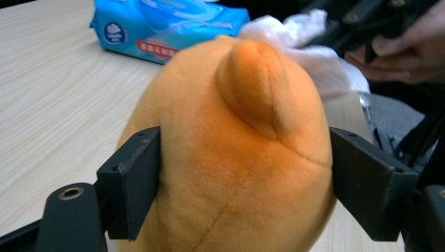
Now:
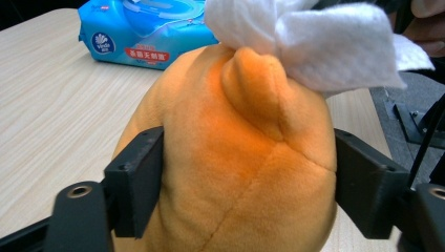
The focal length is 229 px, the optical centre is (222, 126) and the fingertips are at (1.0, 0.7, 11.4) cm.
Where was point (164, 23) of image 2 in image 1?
[179, 21]
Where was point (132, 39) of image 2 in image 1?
[145, 33]
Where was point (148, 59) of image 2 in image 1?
[158, 54]
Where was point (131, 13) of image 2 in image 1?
[147, 8]
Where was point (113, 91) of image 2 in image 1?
[121, 81]
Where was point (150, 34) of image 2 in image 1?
[164, 30]
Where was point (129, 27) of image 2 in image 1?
[144, 21]
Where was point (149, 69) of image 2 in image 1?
[157, 64]
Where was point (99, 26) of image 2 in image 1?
[113, 16]
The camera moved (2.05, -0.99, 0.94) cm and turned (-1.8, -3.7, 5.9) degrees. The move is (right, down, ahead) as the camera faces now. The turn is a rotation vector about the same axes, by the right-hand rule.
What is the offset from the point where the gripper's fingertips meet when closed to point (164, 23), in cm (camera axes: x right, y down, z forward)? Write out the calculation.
Same point in image 1: (179, 21)
Lens distortion: small
Corrected for the turn = (179, 21) rotated by (1.8, 3.7, -5.9) degrees = (183, 18)
Shift in x = 183 - 164 = 19 px
Pixels from centre = 183 - 222 = -39 px
Depth = (focal length * move right - pixels from centre * move ahead) / shift = (229 * 2.05 - (-39) * 0.94) / 19 = (469.45 - (-36.66)) / 19 = 506.11 / 19 = 26.6 cm
Right of the camera = (x - centre x) * depth / focal length = (164 - 222) * 26.6 / 229 = -6.7 cm
Down from the camera = (y - centre y) * depth / focal length = (23 - 126) * 26.6 / 229 = -12.0 cm
From the fingertips = (right, down, depth) - fingertips = (-6.7, -12.0, 26.6) - (1.0, 0.7, 11.4) = (-7.7, -12.7, 15.2) cm
Is that point where the fingertips would close? no
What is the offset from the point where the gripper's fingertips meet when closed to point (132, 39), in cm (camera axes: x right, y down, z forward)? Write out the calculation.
Same point in image 1: (145, 33)
Lens distortion: small
Corrected for the turn = (145, 33) rotated by (1.8, 3.7, -5.9) degrees = (151, 34)
Shift in x = 151 - 132 = 19 px
Pixels from centre = 151 - 222 = -71 px
Depth = (focal length * move right - pixels from centre * move ahead) / shift = (229 * 2.05 - (-71) * 0.94) / 19 = (469.45 - (-66.74)) / 19 = 536.19 / 19 = 28.2 cm
Right of the camera = (x - centre x) * depth / focal length = (132 - 222) * 28.2 / 229 = -11.1 cm
Down from the camera = (y - centre y) * depth / focal length = (39 - 126) * 28.2 / 229 = -10.7 cm
From the fingertips = (right, down, depth) - fingertips = (-11.1, -10.7, 28.2) - (1.0, 0.7, 11.4) = (-12.1, -11.4, 16.8) cm
Is that point where the fingertips would close? no
